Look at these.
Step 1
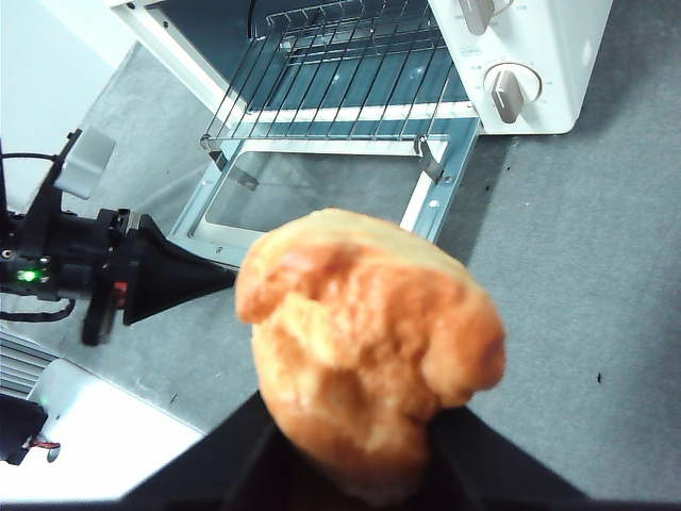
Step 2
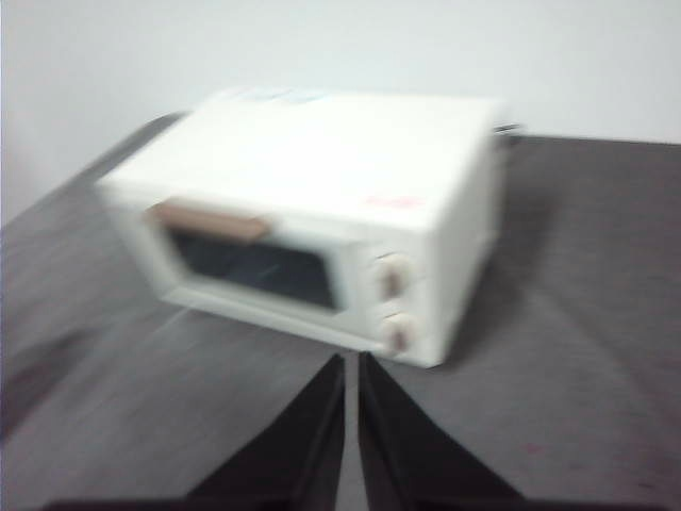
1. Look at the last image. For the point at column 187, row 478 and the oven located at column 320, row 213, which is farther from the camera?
point at column 187, row 478
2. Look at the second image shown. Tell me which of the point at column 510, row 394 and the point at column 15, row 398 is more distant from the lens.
point at column 15, row 398
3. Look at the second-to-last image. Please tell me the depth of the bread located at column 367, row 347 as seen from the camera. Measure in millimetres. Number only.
77
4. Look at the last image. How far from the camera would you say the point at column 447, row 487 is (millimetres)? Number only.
67
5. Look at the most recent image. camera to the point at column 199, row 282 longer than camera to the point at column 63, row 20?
No
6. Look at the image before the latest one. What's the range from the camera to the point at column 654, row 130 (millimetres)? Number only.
341
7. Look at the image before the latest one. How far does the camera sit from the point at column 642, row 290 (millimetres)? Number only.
298
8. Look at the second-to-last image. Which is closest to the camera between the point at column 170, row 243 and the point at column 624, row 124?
point at column 624, row 124
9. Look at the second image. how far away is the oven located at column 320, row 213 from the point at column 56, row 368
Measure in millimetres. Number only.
428
